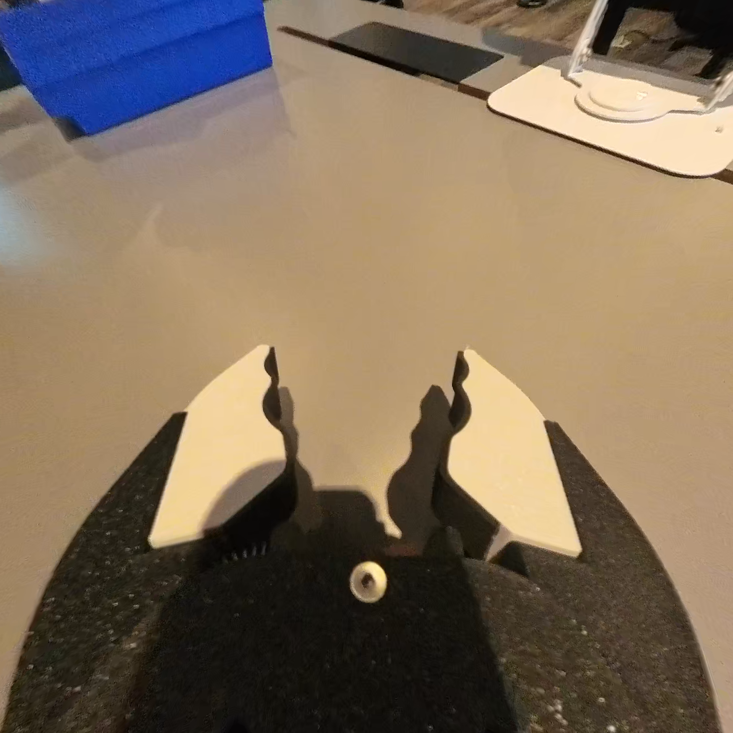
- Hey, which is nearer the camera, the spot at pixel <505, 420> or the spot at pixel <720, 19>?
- The spot at pixel <505, 420> sits closer.
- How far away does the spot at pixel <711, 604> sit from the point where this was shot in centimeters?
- Depth: 12.6 cm.
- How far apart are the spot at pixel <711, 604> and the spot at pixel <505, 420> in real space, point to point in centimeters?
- It's about 13.8 cm.
